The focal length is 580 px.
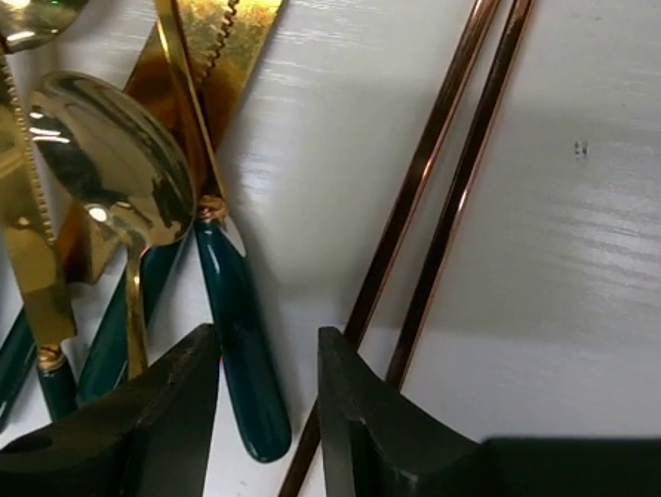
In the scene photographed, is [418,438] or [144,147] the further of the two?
[144,147]

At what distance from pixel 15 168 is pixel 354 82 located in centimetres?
8.4

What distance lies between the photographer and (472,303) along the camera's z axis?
14.5cm

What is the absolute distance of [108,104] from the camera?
104 mm

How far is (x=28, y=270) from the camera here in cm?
15.2

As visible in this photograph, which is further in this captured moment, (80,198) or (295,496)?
(295,496)

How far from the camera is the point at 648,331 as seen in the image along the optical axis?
0.141m

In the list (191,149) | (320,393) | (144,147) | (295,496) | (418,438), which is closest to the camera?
(418,438)

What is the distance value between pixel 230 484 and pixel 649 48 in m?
0.175

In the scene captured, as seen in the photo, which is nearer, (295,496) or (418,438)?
(418,438)

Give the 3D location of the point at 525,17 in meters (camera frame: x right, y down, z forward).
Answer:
(0.036, -0.043, 0.111)

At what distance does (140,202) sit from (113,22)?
42 mm

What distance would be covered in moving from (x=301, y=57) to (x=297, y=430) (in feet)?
0.367

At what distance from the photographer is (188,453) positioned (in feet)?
0.381

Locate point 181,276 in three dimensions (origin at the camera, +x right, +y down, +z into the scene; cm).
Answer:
(-4.1, 0.8, 15.8)

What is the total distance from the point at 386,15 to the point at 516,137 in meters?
0.036

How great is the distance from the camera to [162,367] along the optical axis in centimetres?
11.0

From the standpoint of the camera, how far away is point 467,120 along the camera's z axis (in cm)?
12.3

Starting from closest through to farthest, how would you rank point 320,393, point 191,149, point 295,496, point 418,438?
point 418,438 < point 191,149 < point 320,393 < point 295,496

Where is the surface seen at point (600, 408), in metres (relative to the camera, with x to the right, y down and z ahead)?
(0.070, 0.042, 0.154)

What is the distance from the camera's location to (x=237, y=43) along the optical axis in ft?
0.399

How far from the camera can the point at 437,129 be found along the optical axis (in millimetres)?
125
